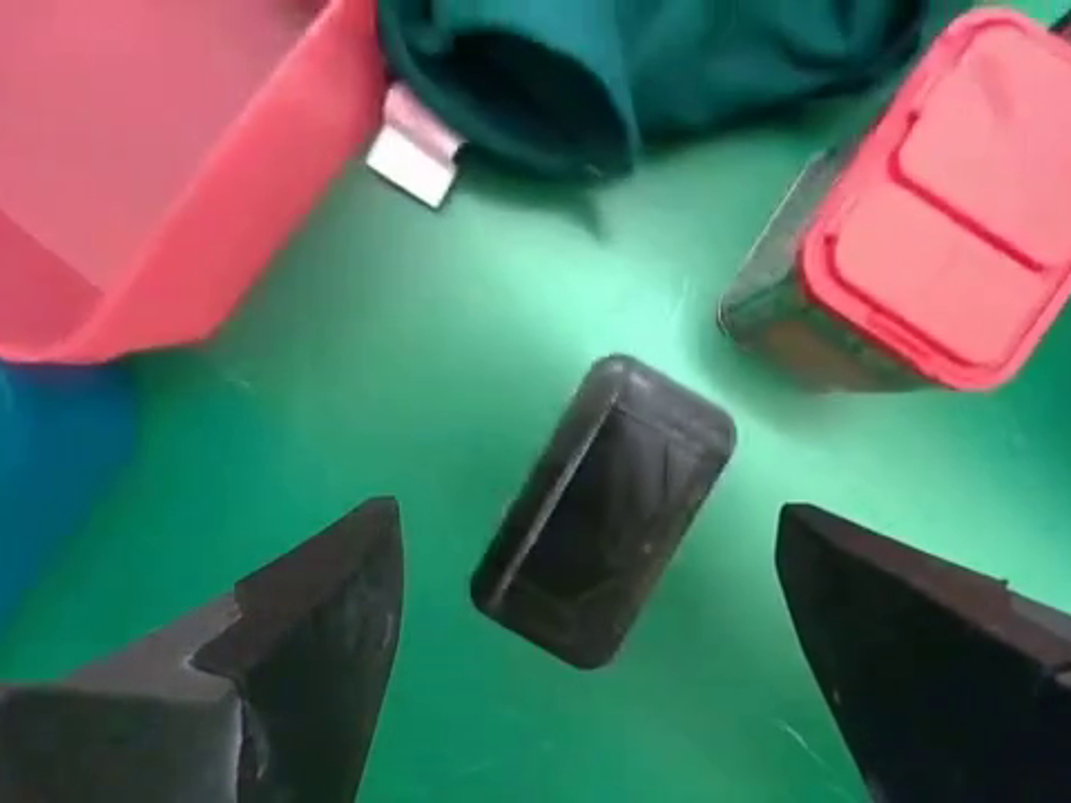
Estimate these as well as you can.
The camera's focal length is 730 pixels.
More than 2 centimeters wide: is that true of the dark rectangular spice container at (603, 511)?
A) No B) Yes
B) Yes
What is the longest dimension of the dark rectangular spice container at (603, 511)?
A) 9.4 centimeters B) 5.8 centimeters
B) 5.8 centimeters
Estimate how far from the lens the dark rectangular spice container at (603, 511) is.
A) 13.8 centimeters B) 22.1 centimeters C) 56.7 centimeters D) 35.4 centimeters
A) 13.8 centimeters
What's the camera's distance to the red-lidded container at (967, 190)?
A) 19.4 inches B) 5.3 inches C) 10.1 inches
B) 5.3 inches
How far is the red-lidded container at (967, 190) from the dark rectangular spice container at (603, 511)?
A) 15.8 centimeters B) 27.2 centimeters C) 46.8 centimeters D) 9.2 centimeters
D) 9.2 centimeters
